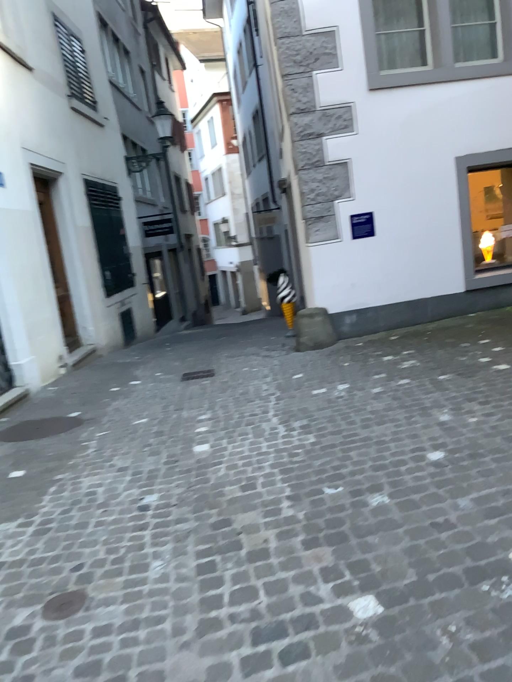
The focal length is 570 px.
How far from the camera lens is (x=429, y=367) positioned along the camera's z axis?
4.63 m

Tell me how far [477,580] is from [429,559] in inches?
7.8

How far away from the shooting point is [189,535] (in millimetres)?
2561

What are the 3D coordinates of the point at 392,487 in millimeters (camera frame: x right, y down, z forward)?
(641, 720, 2652)

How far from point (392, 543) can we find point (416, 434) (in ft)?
3.77

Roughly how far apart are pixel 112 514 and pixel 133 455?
899 mm

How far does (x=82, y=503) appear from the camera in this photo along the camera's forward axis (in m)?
3.09

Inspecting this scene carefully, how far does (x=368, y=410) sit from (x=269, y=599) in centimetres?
204

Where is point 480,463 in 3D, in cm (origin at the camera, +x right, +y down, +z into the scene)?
(106, 62, 268)

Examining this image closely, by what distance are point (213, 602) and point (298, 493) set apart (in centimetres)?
85

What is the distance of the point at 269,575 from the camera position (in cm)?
214

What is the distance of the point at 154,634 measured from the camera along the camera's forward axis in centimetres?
192

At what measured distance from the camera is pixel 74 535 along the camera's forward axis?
2721 mm

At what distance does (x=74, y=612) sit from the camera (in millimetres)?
2100

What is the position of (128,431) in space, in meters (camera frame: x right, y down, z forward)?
(-0.98, 0.76, 4.37)

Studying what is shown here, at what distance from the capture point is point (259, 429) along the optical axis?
12.9ft

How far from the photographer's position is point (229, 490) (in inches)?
117
